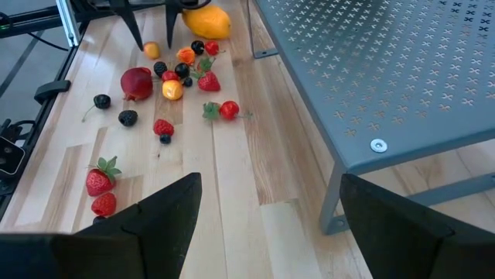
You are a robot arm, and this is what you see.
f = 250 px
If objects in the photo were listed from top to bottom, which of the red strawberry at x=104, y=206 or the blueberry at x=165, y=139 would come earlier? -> The blueberry.
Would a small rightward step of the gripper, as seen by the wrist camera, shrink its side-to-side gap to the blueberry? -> No.
